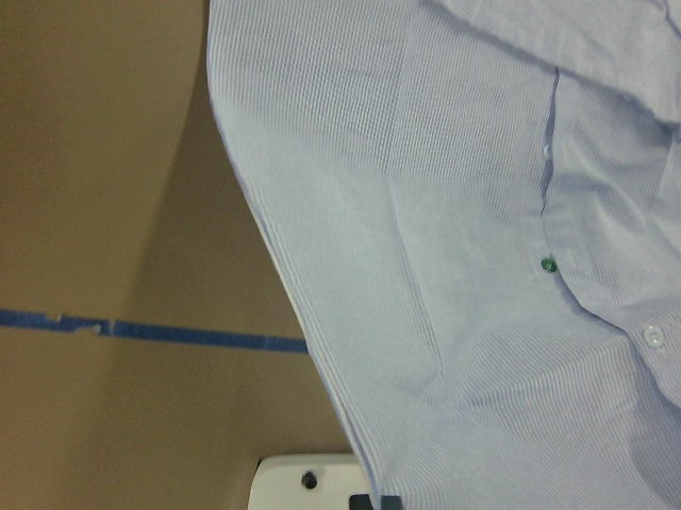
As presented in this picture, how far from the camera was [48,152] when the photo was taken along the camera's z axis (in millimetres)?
285

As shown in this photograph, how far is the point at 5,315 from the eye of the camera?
0.942 ft

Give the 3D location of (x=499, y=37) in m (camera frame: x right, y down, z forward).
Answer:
(0.114, -0.159, 0.357)

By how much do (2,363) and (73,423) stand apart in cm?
5.5

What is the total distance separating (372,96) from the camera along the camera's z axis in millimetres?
330

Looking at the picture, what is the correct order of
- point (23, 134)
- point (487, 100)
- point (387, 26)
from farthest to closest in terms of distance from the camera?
point (487, 100) > point (387, 26) > point (23, 134)

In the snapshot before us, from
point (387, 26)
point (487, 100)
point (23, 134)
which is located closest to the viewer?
point (23, 134)

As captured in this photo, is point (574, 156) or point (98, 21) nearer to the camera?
point (98, 21)

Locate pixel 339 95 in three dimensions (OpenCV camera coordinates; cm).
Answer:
(-0.1, -10.6, 32.2)

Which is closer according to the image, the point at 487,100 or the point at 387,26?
the point at 387,26

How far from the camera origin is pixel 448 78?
347 mm

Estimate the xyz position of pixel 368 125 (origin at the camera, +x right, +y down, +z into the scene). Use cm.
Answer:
(1.8, -8.8, 33.0)

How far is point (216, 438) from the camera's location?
34.1 cm

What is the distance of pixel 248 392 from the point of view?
0.345 metres

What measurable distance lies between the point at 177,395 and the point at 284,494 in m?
0.102

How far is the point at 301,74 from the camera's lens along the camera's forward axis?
0.313 meters

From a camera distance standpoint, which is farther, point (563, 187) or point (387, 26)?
point (563, 187)

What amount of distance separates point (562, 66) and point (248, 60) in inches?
9.31

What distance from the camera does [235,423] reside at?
0.345 meters

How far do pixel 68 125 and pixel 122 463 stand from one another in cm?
21.4

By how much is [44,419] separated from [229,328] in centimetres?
12.2

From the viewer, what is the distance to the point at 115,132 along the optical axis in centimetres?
29.5

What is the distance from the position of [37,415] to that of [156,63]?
22.6 cm
